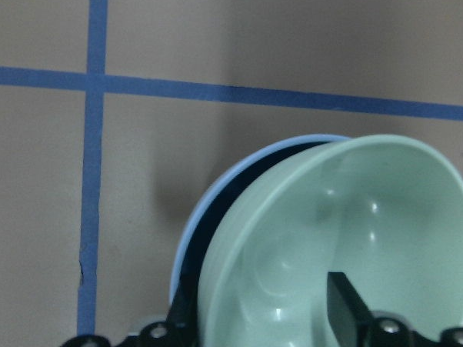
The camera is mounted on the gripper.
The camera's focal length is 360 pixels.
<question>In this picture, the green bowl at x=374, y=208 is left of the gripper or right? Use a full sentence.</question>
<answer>To bring the tool in line with the green bowl at x=374, y=208, nudge it right.</answer>
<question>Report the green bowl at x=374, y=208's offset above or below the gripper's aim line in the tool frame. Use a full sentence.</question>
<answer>The TCP, moving up or down in the tool frame to center on the green bowl at x=374, y=208, needs to go 1.3 inches up.</answer>
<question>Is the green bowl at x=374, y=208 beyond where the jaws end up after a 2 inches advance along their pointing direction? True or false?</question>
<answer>false</answer>
